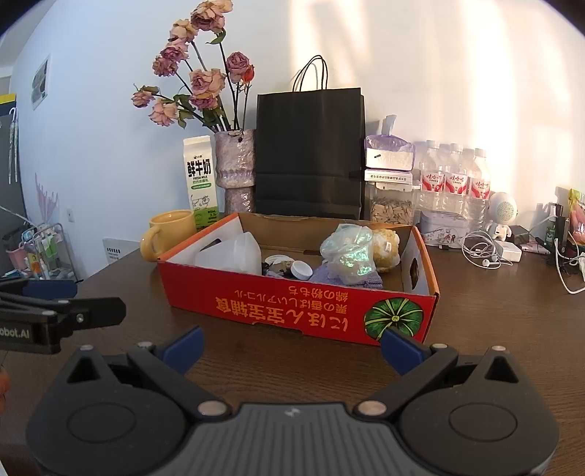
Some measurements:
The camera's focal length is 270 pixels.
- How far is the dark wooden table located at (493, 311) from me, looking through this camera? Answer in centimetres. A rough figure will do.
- about 31 centimetres
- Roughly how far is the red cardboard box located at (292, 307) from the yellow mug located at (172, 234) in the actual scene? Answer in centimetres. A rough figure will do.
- about 31 centimetres
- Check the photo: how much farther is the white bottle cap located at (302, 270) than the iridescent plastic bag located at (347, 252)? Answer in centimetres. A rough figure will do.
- about 8 centimetres
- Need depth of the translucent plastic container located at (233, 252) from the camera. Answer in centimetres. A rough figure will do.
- about 33 centimetres
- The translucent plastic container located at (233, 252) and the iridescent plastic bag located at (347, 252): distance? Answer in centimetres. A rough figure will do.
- about 14 centimetres
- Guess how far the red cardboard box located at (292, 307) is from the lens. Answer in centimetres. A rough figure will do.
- about 28 centimetres
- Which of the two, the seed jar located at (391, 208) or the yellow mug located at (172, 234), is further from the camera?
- the seed jar
